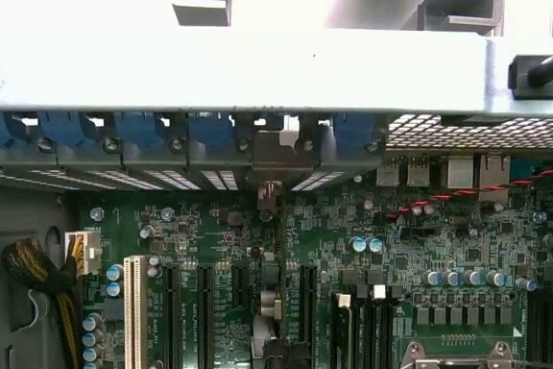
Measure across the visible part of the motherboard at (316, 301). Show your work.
Real size ≈ 27.3 cm
Edge pixels: (81, 295), (526, 307)
Apparent size = √((526 − 81)² + (307 − 295)²) = 445 px
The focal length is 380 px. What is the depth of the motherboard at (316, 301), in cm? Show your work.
Distance from the camera = focal length × real size / apparent size = 380 × 27.3 / 445 = 23.3 cm
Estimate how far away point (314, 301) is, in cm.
22.4
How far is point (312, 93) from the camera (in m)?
0.08
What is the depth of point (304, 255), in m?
0.23
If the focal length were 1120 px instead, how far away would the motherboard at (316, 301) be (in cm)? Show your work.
Distance from the camera = focal length × real size / apparent size = 1120 × 27.3 / 445 = 68.7 cm
